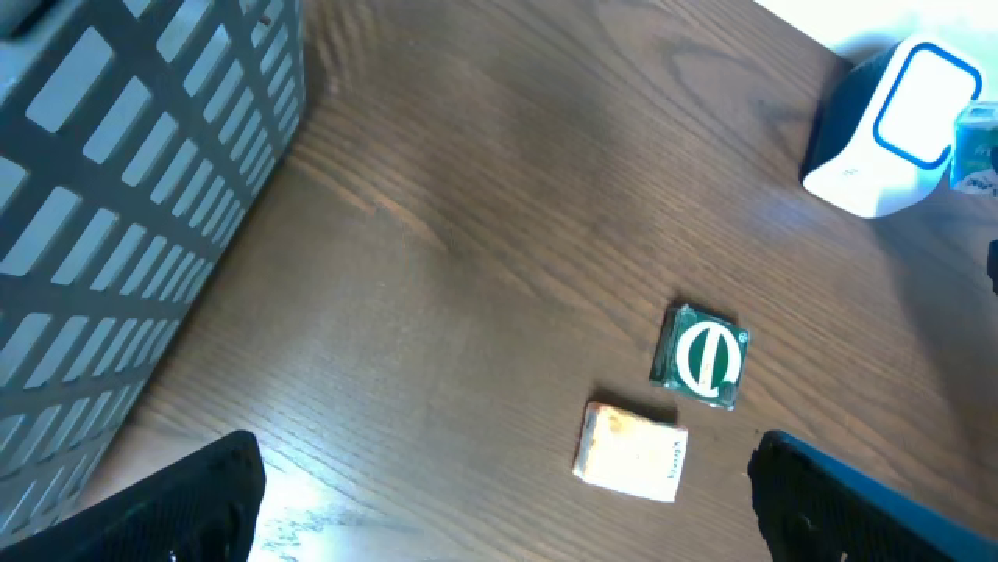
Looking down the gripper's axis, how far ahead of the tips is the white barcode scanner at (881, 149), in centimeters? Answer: 33.4 cm
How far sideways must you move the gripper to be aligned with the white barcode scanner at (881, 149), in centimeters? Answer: 30.0 cm right
